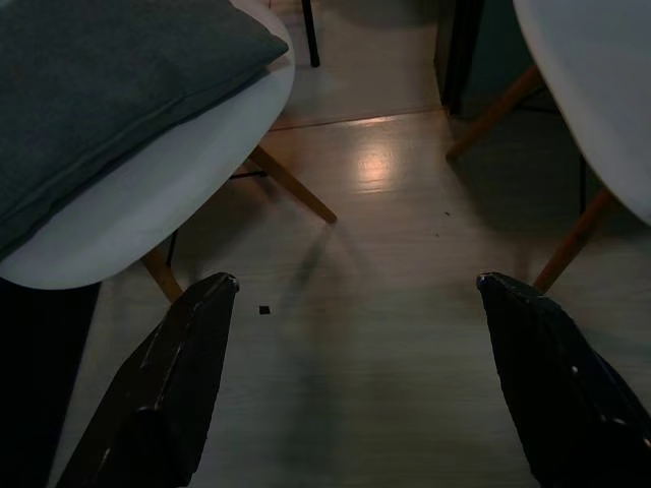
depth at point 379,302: 83.1 centimetres
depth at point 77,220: 46.2 centimetres
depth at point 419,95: 101.8 centimetres
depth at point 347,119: 103.0 centimetres
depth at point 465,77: 85.7 centimetres
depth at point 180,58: 41.8 centimetres
